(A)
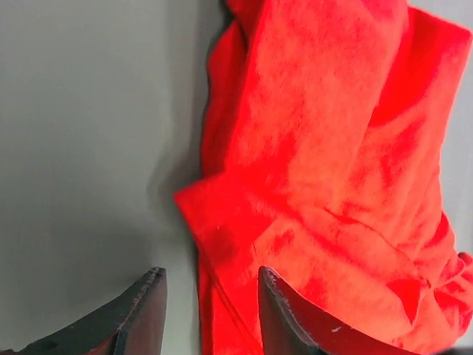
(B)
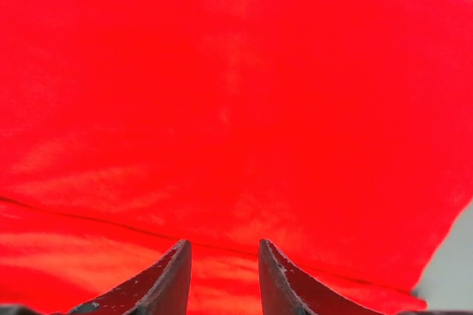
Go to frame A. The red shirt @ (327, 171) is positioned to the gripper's right.
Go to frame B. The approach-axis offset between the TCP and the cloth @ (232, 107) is 4.6 in.
